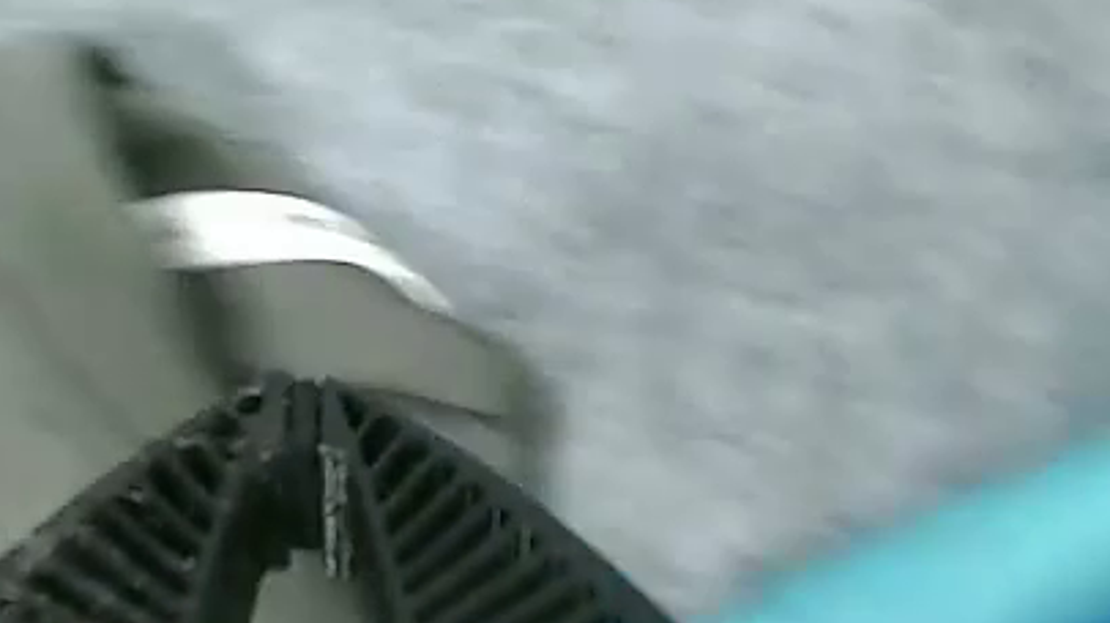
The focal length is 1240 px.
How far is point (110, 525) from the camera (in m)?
0.104
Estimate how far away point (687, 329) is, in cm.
18.1
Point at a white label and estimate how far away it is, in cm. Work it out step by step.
Position in the image: (209, 230)
Opposite edges: (139, 215), (400, 260)
Apparent span = √((400 − 139)² + (260 − 215)²) = 265 px
True span ≈ 3.7 cm
Distance = focal length × true span ÷ apparent span = 1240 × 3.7 ÷ 265 = 17.3 cm
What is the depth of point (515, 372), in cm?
18.0
